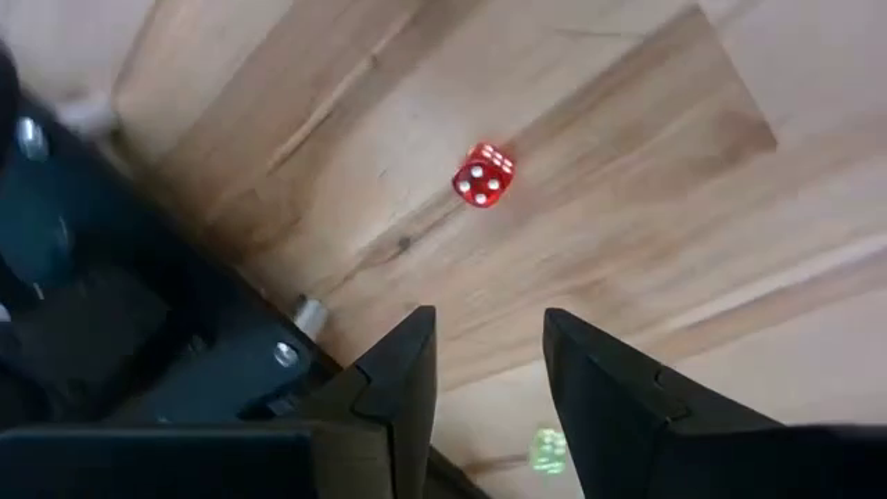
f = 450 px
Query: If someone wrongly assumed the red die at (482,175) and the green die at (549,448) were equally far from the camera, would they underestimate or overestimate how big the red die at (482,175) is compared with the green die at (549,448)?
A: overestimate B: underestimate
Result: A
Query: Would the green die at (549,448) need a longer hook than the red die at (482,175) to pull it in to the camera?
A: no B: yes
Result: B
